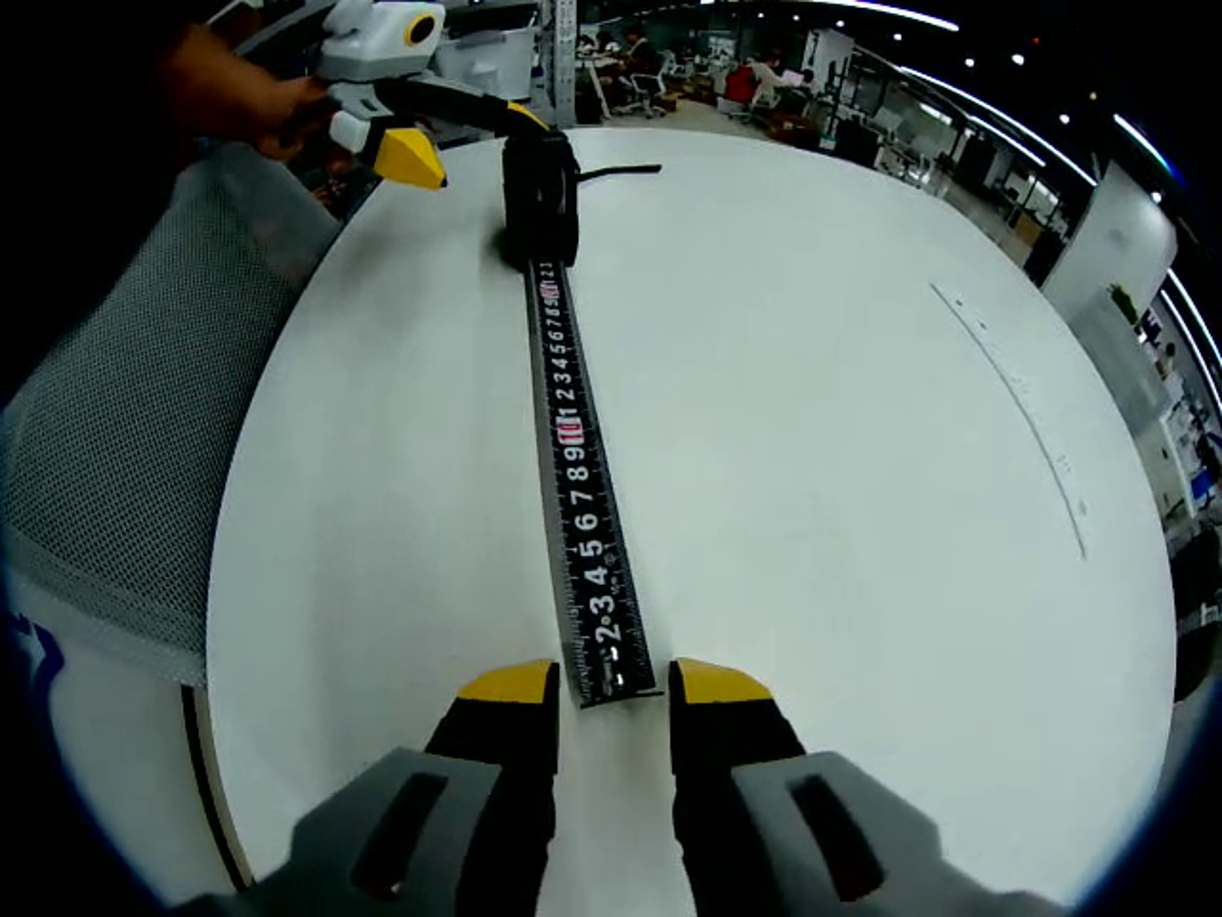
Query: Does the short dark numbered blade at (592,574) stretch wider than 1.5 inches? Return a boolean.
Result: False
